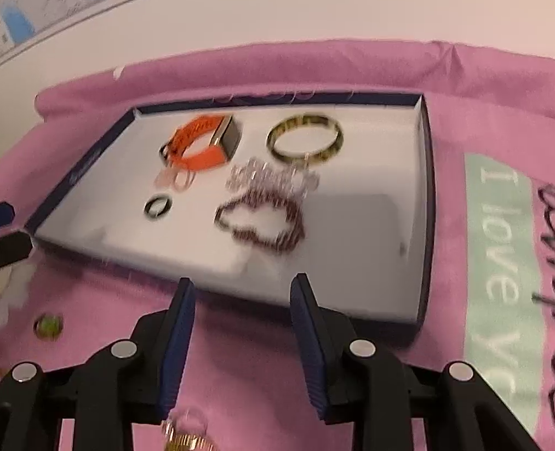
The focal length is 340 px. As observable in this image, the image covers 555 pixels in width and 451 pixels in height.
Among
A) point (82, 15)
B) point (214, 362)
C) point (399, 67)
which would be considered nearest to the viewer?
point (214, 362)

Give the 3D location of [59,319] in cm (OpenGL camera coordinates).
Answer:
(-15.3, -7.1, -19.7)

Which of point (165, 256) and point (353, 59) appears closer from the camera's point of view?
point (165, 256)

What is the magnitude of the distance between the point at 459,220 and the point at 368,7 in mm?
224

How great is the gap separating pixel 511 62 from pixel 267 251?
291mm

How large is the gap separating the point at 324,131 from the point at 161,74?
257mm

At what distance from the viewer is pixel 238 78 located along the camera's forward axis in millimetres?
355

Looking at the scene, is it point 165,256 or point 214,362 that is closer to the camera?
point 214,362

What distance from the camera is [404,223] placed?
19.6 cm

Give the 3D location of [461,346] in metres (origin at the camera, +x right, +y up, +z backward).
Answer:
(0.092, -0.060, -0.141)

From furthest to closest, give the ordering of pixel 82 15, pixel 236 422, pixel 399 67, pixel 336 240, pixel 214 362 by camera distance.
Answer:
1. pixel 82 15
2. pixel 399 67
3. pixel 336 240
4. pixel 214 362
5. pixel 236 422

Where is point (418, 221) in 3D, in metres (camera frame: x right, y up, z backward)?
(0.087, 0.001, -0.193)

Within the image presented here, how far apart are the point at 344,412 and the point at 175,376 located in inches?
1.71

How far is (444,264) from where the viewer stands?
0.173 meters

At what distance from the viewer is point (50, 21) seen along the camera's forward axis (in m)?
0.384

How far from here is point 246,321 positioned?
0.578 ft

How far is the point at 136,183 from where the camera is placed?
0.278m

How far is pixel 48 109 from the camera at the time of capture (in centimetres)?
50.5

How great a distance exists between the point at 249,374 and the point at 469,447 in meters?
0.125

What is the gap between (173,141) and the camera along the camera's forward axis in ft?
0.921

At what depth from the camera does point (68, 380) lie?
66 millimetres

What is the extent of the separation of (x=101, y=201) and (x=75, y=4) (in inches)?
13.60

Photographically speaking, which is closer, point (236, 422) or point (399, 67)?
point (236, 422)
